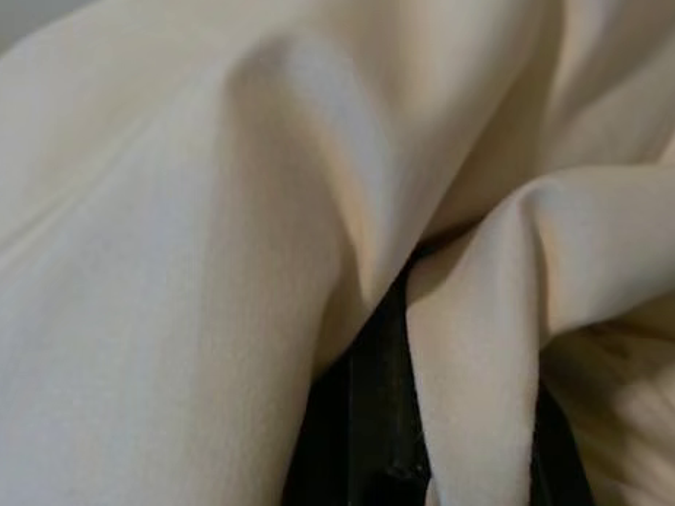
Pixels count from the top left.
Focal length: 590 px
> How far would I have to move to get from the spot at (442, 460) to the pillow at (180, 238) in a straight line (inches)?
About 1.5 inches.
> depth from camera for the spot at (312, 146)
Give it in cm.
About 7.2 centimetres.
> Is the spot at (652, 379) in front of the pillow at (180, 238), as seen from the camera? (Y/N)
N.
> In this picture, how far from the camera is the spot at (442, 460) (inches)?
About 2.5 inches.
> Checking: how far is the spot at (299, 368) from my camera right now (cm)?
About 6.4 centimetres.
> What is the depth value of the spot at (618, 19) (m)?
About 0.094 metres.
